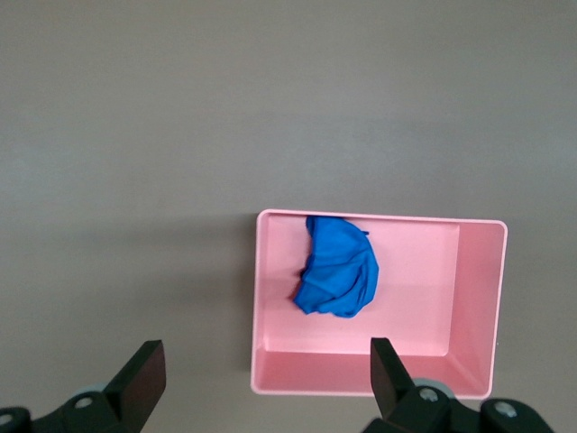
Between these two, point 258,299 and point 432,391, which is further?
point 258,299

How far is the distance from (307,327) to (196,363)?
0.611ft

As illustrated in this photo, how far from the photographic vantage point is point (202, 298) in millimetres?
543

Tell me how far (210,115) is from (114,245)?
248 mm

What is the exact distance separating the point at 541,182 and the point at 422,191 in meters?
0.191

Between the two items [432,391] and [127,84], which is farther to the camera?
[127,84]

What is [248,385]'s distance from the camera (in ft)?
1.834

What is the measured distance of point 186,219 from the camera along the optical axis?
0.531 metres

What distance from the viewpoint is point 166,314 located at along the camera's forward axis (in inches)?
21.38

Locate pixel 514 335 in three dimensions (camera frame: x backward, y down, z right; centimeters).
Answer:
(-56.4, 19.1, 36.6)

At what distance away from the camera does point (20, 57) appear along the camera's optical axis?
0.503 metres

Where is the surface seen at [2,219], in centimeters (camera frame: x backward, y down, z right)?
(-52.2, 0.3, -43.6)

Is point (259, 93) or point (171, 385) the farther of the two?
point (171, 385)

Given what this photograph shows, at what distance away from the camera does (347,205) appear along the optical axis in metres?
0.538

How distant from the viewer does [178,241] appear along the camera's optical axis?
0.534 m

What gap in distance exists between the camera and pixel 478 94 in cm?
52.9

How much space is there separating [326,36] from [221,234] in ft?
1.103

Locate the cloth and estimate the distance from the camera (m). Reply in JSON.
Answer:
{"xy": [338, 266], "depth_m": 0.509}
